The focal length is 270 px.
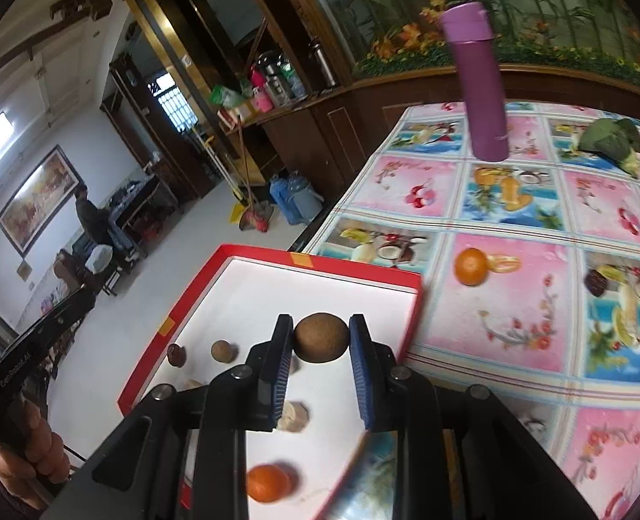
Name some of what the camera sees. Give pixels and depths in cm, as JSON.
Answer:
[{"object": "small brown fruit", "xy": [223, 351], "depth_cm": 22.8}, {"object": "tall purple flask", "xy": [481, 81], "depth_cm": 22.3}, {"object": "round brown fruit", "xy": [321, 338], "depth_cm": 11.1}, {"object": "flowered tablecloth", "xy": [516, 317], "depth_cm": 16.5}, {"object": "dark red fruit", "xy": [177, 355], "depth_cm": 25.3}]

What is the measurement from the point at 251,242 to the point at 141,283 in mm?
1595

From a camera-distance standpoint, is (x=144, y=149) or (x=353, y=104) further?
(x=144, y=149)

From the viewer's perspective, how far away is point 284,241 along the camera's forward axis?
1.760 m

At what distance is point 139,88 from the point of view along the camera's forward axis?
7.453ft

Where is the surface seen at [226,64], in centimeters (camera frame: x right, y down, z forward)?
(-71.7, -149.7, 153.7)

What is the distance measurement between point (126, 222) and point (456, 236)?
357.8cm

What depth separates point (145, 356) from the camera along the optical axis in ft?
0.831

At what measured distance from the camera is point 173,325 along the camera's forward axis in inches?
11.20

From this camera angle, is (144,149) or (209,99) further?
(144,149)

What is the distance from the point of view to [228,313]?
284 millimetres

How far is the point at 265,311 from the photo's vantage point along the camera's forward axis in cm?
26.6

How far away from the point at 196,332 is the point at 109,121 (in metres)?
5.182

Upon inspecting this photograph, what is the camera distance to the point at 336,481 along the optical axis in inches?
5.41

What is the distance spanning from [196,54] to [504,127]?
80.60 inches

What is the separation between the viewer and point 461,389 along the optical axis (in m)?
0.152

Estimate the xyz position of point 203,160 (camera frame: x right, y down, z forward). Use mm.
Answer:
(-1714, -1466, 3454)

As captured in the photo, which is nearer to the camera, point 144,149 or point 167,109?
point 144,149
